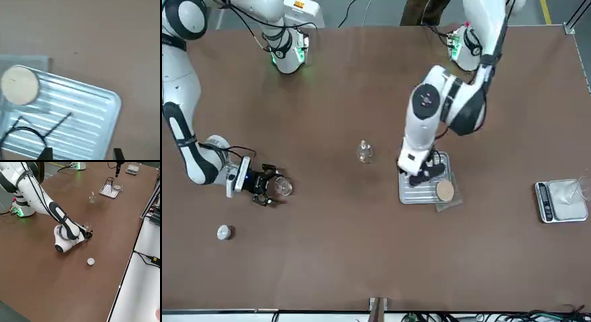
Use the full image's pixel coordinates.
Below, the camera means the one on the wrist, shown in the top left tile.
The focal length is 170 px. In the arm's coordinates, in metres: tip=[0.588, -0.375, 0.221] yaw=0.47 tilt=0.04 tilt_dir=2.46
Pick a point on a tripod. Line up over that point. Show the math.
Tripod: at (23, 128)
Where the gripper would land: (91, 114)
Error right in the picture ≈ -0.158 m
Error up in the picture ≈ -0.033 m
Picture right, in the arm's axes = (cos(yaw), sin(yaw)) = (cos(0.47), sin(0.47)) = (0.892, 0.453)
Picture up, in the arm's axes = (-sin(yaw), cos(yaw)) = (-0.453, 0.892)
Move = error right · picture right + error up · picture up = -0.158 · (0.892, 0.453) + (-0.033) · (-0.453, 0.892) = (-0.126, -0.101) m
Target = tip + move = (0.588, -0.375) + (-0.126, -0.101) = (0.462, -0.476) m
Length of the move = √((-0.126)² + (-0.101)²) = 0.161 m
Lined up before the move (within 0.02 m)? 0.161 ≥ 0.02, so no
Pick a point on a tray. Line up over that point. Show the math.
Tray: at (87, 124)
Where the gripper would land: (91, 114)
Error right in the picture ≈ -0.009 m
Error up in the picture ≈ -0.025 m
Picture right, in the arm's axes = (cos(yaw), sin(yaw)) = (cos(0.47), sin(0.47)) = (0.892, 0.453)
Picture up, in the arm's axes = (-sin(yaw), cos(yaw)) = (-0.453, 0.892)
Move = error right · picture right + error up · picture up = -0.009 · (0.892, 0.453) + (-0.025) · (-0.453, 0.892) = (0.003, -0.026) m
Target = tip + move = (0.588, -0.375) + (0.003, -0.026) = (0.591, -0.401) m
Length of the move = √(0.003² + (-0.026)²) = 0.026 m
Lined up before the move (within 0.02 m)? 0.026 ≥ 0.02, so no
